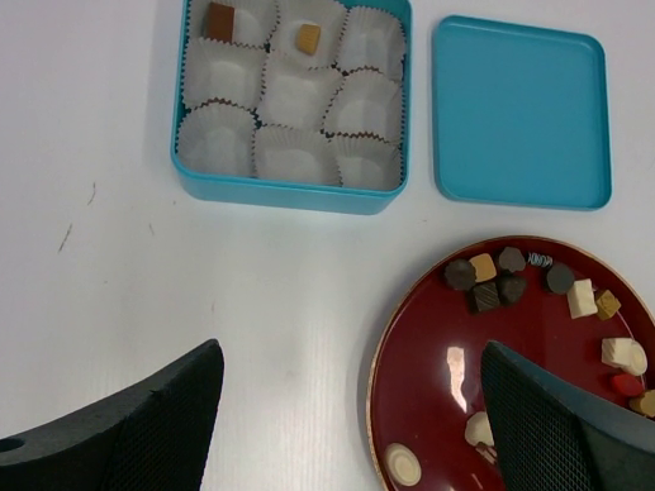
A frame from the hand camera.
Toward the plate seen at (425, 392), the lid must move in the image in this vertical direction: down.
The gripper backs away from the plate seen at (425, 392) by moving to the left.
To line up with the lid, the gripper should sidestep right.
